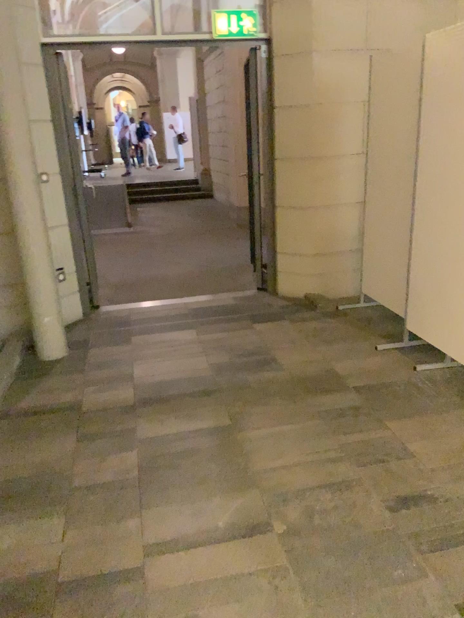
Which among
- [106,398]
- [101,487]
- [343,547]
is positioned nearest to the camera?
[343,547]

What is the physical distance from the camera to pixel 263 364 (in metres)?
3.39

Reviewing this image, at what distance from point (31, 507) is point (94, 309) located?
2.60 m

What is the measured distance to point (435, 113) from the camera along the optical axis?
292 centimetres

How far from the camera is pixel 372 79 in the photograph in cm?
384

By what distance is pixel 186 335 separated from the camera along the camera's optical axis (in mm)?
3939

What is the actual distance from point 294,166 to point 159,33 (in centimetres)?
151

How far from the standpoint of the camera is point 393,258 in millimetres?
3725

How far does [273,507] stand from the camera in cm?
210

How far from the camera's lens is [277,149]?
4.32 m

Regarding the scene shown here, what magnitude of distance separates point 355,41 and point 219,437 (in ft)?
10.6

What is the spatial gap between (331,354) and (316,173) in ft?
5.44

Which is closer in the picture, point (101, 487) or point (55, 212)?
point (101, 487)

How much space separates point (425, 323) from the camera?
326cm

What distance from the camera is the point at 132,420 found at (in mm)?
2809

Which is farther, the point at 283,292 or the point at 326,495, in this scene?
the point at 283,292

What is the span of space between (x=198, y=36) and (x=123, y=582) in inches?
154

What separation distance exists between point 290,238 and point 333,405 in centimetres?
200

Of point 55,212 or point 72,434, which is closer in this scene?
point 72,434

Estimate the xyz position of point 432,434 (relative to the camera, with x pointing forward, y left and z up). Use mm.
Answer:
(2514, -980, -644)

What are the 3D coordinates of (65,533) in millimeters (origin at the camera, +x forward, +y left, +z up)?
(2020, 647, -905)

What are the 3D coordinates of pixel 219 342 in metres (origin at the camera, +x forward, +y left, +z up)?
(3.77, 0.08, -0.30)

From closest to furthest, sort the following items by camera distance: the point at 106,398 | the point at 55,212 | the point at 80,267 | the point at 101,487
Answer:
the point at 101,487 → the point at 106,398 → the point at 55,212 → the point at 80,267
